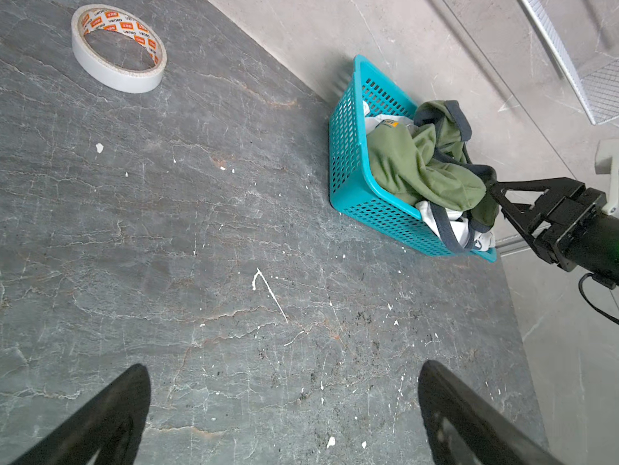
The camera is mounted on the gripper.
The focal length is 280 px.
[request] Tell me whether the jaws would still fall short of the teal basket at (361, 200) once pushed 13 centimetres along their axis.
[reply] Yes.
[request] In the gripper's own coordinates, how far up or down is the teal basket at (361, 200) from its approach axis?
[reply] 5.8 centimetres down.
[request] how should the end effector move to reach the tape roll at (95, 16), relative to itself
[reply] 20.5 centimetres to the left, 14.5 centimetres up, 31.0 centimetres forward.
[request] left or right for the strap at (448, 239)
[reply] Right.
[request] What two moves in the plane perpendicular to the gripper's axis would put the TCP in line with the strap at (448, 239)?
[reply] 23.3 centimetres to the right, 10.0 centimetres down.
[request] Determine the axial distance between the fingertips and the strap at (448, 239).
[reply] 27.1 centimetres.
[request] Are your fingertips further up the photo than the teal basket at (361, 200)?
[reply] No.
